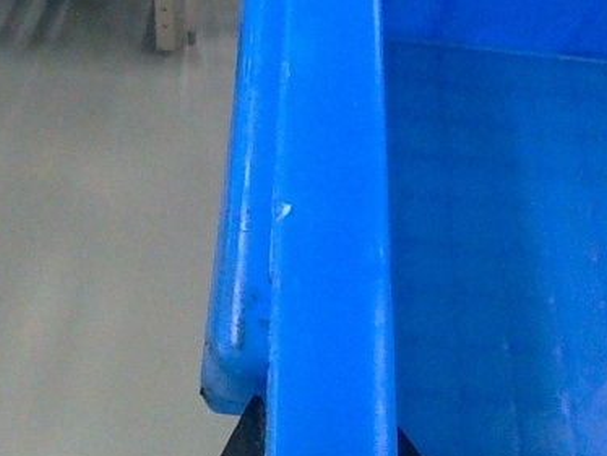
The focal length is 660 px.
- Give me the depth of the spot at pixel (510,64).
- About 32.1 cm.
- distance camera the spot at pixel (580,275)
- About 28.0 cm.
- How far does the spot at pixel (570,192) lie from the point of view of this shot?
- About 29.7 cm.
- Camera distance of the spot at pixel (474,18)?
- About 30.2 cm.
